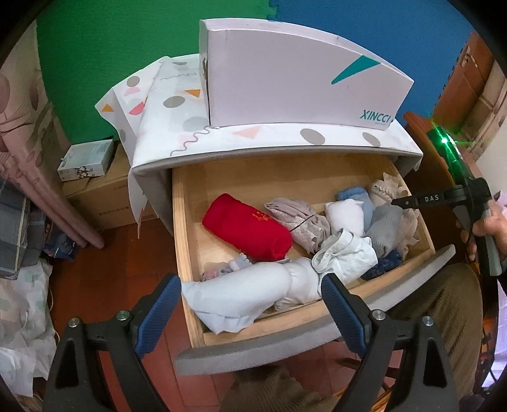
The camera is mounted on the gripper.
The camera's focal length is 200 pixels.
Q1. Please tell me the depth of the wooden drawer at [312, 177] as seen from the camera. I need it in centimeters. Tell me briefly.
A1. From the lens, the wooden drawer at [312, 177] is about 36.5 cm away.

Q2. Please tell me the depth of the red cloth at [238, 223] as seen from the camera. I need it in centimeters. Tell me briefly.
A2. From the lens, the red cloth at [238, 223] is about 25.9 cm away.

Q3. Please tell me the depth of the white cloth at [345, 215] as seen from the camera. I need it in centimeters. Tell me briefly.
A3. From the lens, the white cloth at [345, 215] is about 27.4 cm away.

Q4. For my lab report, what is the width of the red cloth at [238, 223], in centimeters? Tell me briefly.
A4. The red cloth at [238, 223] measures 5.9 cm across.

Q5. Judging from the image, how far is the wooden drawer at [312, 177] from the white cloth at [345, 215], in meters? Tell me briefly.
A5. The wooden drawer at [312, 177] and the white cloth at [345, 215] are 0.120 m apart.

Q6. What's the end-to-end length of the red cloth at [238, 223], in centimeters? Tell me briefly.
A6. Along its longest axis, the red cloth at [238, 223] measures 12.4 cm.

